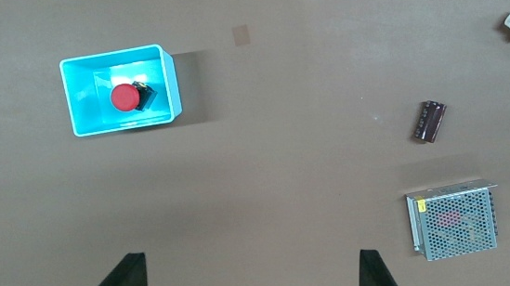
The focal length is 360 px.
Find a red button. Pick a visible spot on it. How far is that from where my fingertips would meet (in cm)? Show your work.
Where the fingertips would meet: at (255, 259), depth ~ 16.4 cm
Red button: at (124, 96), depth ~ 48.7 cm
Ahead = object depth - fingertip depth = 48.7 - 16.4 = 32.3 cm
Right of the fingertips ~ -19.7 cm
Down from the fingertips ~ -10.0 cm
Straight-line distance = sqrt(ahead**2 + right**2 + down**2) = sqrt(32.3**2 + (-19.7)**2 + (-10.0)**2) = 39.1 cm
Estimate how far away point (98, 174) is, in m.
0.577
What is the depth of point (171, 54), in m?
0.559
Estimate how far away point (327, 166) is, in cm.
57.3
